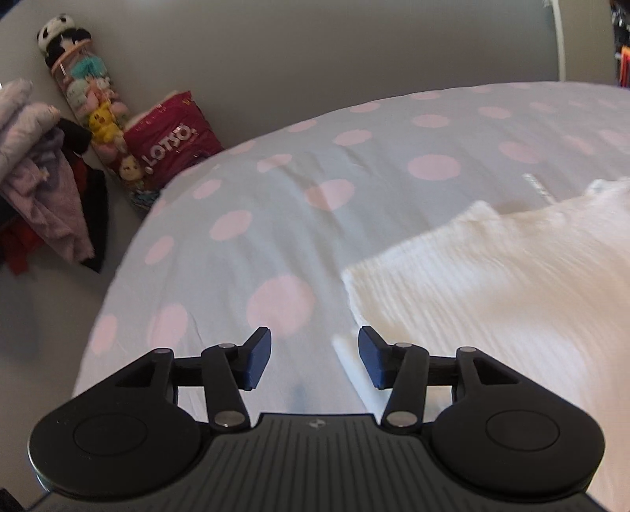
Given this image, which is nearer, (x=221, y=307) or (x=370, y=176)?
(x=221, y=307)

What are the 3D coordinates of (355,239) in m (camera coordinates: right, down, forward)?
(0.043, -0.024, 0.314)

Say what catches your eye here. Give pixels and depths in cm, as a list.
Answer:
- white garment (492,284): 22.6 cm
- red bag (173,146): 114.9 cm
- bed cover (276,205): 41.2 cm

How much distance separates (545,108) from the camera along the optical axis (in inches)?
16.49

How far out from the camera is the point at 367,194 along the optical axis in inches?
14.32

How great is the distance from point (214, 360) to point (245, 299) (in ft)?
0.722

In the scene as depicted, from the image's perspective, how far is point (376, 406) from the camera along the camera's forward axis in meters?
0.192

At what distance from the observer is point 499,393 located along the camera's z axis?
6.1 cm

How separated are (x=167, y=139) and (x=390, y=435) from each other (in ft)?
4.618

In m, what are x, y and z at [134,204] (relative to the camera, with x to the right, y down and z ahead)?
(-1.031, -0.328, 1.410)

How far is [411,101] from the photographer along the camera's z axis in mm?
564

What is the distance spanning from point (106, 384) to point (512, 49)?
188.2 centimetres

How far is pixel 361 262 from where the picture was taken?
0.952 feet

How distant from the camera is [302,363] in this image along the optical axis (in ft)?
0.771

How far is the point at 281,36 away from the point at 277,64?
15.0 cm

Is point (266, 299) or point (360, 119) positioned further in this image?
point (360, 119)

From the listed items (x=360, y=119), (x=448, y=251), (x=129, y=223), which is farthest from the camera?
(x=129, y=223)

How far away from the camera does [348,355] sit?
0.228m
